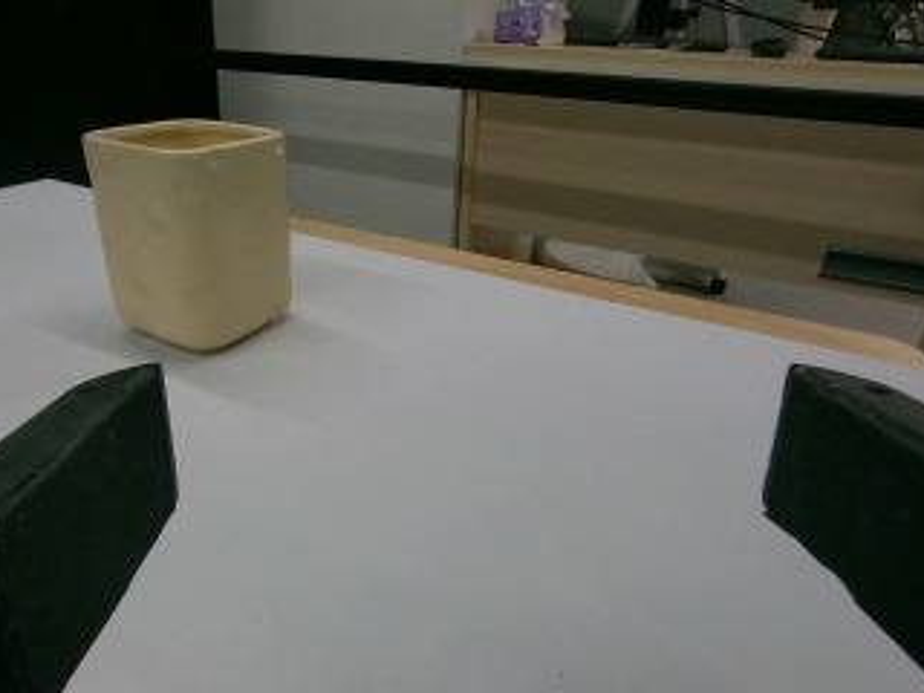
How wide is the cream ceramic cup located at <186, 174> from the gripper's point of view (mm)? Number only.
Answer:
96
